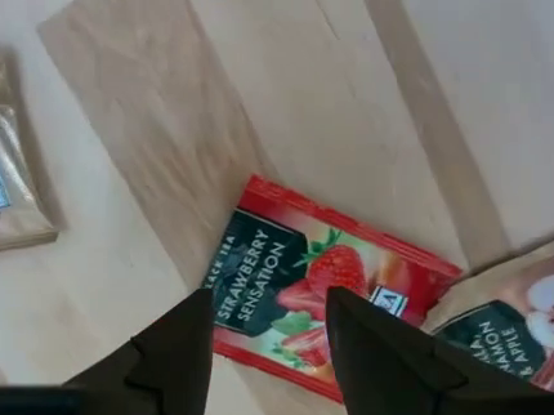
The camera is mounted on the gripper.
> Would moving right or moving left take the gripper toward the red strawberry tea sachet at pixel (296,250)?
right
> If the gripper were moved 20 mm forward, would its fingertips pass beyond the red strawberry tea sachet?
nope
